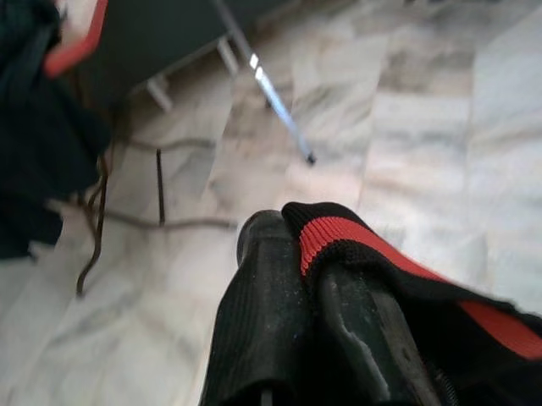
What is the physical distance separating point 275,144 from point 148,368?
32.23 inches

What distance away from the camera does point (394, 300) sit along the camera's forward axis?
0.067m

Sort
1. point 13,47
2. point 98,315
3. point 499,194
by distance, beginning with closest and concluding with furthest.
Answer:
1. point 13,47
2. point 499,194
3. point 98,315

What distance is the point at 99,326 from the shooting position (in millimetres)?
1057

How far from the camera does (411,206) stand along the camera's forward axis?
911 millimetres

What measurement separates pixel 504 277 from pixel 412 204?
267 mm

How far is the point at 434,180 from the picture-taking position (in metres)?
0.927

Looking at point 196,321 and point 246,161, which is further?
point 246,161

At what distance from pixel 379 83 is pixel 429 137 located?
13.14 inches

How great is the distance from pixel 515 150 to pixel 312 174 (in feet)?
1.808

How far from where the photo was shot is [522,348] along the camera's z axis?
0.081 meters

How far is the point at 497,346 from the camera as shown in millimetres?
80

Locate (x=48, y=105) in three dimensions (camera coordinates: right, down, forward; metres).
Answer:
(-0.321, -0.139, 0.486)

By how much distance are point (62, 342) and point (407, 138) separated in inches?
49.22

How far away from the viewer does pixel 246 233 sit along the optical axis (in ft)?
0.283

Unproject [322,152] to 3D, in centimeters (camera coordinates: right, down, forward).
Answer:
(16.1, -16.7, 114.6)

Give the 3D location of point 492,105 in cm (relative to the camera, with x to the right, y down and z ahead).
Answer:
(63.5, -28.3, 99.0)

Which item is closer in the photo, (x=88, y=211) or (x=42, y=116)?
(x=42, y=116)

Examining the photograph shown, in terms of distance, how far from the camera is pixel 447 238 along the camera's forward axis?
835 mm

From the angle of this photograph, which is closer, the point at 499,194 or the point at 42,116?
the point at 42,116

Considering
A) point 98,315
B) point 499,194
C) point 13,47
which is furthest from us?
point 98,315

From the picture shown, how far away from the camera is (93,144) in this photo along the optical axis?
0.561m

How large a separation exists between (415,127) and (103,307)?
113.6 cm
